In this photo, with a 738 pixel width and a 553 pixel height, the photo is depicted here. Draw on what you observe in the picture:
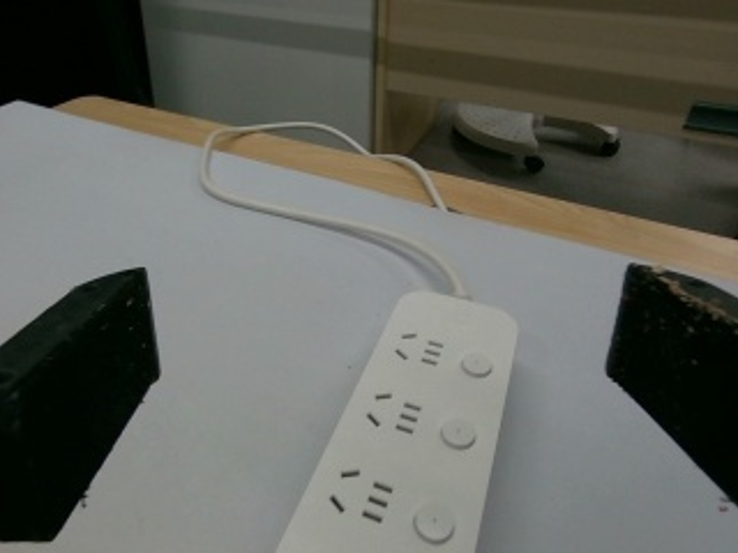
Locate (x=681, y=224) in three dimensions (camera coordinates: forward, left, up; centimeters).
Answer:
(155.2, -93.2, 15.6)

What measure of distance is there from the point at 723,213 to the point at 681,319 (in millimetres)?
1868

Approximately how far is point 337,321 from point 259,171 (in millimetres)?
213

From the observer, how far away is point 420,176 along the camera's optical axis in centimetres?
48.5

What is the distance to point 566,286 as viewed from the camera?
34.6cm

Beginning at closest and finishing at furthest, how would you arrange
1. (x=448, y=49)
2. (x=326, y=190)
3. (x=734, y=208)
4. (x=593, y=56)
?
(x=326, y=190) → (x=593, y=56) → (x=448, y=49) → (x=734, y=208)

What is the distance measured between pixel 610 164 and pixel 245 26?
133.4 cm

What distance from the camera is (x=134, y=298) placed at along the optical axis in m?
0.085

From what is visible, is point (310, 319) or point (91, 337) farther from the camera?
point (310, 319)

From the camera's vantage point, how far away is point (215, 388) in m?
0.273

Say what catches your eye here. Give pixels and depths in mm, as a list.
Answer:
- strip (413, 450): 213 mm

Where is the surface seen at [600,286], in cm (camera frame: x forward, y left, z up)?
(34.7, -15.6, -0.7)

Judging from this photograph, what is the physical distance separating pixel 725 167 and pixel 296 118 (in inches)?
60.38

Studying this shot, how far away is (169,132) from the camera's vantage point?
1.938ft

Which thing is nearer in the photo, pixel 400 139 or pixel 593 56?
pixel 593 56

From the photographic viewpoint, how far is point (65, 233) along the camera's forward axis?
1.272 ft

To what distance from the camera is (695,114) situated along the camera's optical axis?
1207 millimetres

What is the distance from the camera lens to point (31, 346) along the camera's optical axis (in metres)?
0.066
